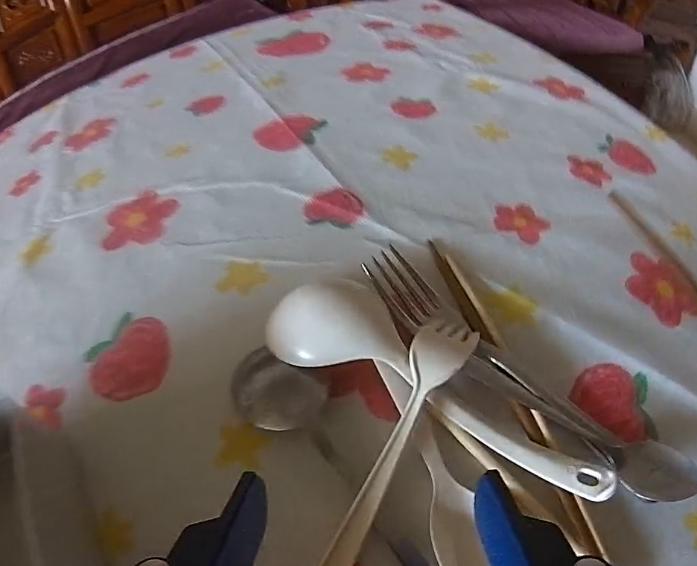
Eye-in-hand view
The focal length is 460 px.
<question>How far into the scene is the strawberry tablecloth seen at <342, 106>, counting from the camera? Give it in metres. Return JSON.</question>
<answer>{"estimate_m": 0.352}</answer>
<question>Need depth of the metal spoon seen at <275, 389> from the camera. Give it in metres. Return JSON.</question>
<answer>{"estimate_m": 0.200}</answer>
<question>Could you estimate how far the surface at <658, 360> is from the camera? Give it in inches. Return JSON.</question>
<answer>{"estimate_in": 7.9}</answer>
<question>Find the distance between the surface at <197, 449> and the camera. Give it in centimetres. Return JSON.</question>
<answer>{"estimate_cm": 18.3}</answer>
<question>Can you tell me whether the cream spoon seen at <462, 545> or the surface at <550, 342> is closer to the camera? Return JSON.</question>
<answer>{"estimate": "cream spoon seen at <462, 545>"}</answer>
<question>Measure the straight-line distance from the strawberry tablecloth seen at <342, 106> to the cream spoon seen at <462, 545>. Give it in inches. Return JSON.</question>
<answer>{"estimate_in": 12.6}</answer>
